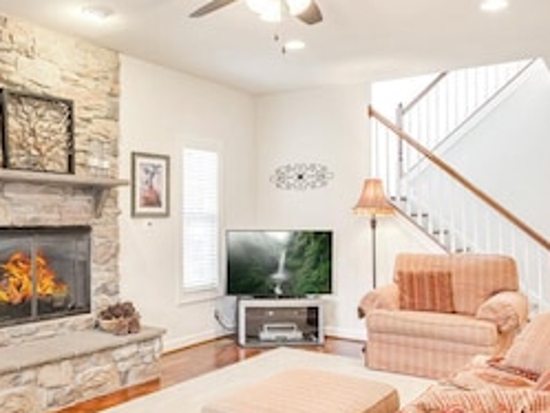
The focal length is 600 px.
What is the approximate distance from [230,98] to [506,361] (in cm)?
414

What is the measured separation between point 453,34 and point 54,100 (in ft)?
9.98

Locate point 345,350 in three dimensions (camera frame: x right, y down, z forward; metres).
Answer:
(0.64, 1.37, 5.74)

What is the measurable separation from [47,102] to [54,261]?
3.93ft

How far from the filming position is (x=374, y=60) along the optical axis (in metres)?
5.47

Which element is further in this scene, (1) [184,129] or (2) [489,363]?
(1) [184,129]

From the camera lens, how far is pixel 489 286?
507 centimetres

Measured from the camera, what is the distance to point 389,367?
4.93m

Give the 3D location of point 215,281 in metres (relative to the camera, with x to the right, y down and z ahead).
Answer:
(-0.64, 0.78, 6.11)

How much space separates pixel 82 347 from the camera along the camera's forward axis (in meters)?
3.98

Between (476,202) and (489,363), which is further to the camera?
(476,202)

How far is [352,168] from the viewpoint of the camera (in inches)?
251

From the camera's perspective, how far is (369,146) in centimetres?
631

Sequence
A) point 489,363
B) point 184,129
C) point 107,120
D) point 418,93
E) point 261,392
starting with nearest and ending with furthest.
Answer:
point 261,392
point 489,363
point 107,120
point 184,129
point 418,93

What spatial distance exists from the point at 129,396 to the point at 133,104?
249cm

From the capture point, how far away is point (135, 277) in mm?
5183

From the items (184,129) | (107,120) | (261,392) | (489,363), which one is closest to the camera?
(261,392)

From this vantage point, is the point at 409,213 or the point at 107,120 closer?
the point at 107,120

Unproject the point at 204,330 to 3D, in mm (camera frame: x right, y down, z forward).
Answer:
(-729, 1242, 5905)

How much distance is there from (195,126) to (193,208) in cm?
81

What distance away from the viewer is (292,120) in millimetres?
6681

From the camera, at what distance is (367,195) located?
595 centimetres

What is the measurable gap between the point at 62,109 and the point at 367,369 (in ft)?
10.5
